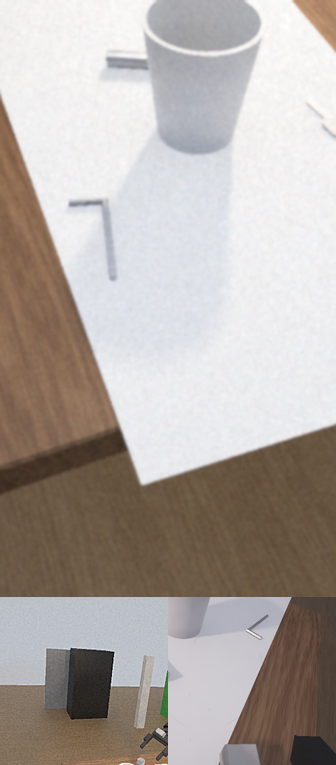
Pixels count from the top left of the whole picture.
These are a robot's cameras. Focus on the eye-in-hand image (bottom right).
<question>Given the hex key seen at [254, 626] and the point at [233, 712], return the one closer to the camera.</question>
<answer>The point at [233, 712]</answer>
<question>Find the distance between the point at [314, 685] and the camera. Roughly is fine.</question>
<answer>269mm</answer>
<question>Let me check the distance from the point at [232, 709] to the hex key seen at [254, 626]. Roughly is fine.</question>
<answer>169mm</answer>
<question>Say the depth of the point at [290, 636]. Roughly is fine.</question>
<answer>335mm</answer>
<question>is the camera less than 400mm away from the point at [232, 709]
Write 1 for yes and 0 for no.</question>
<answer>1</answer>
